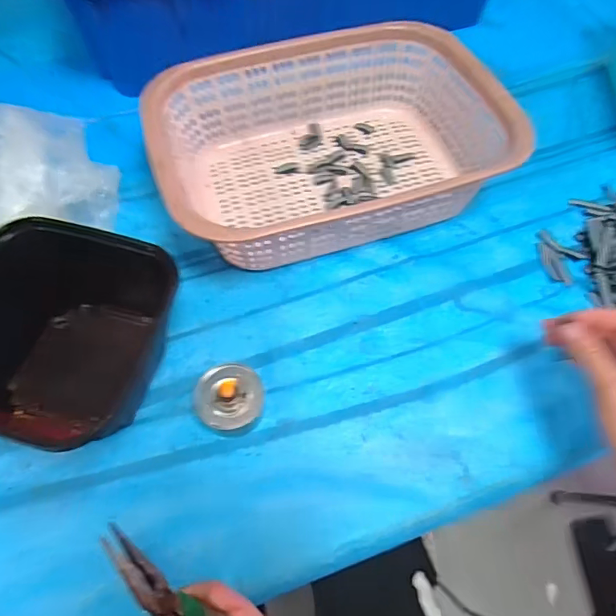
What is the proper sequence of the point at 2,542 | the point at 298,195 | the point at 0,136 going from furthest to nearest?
the point at 298,195, the point at 0,136, the point at 2,542

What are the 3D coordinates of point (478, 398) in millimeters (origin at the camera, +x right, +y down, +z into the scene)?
(161, 86, 450)

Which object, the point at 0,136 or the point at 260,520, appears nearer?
the point at 260,520

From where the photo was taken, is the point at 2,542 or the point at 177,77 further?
the point at 177,77

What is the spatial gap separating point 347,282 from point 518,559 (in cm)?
94.1

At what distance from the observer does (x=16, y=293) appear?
1.437 feet

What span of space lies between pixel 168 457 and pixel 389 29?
544 millimetres

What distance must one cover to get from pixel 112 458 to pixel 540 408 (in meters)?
0.397

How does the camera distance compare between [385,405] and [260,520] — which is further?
[385,405]

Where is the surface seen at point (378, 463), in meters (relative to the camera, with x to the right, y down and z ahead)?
(0.063, 0.139, 0.426)

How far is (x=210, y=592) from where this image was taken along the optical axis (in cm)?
31.8

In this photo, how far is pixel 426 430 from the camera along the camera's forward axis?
436 mm

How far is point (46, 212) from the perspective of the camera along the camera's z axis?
1.486 ft

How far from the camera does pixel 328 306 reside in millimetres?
508

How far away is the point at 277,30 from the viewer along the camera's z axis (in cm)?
69.1

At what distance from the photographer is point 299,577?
393 millimetres

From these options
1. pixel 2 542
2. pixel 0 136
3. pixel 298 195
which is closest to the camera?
pixel 2 542

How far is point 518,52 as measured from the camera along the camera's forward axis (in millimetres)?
772

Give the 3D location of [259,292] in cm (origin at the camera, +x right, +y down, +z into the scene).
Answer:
(-5.3, -1.7, 52.3)

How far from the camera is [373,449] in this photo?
1.415 feet

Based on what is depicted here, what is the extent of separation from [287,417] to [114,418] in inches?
6.20

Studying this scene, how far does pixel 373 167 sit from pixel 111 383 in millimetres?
393
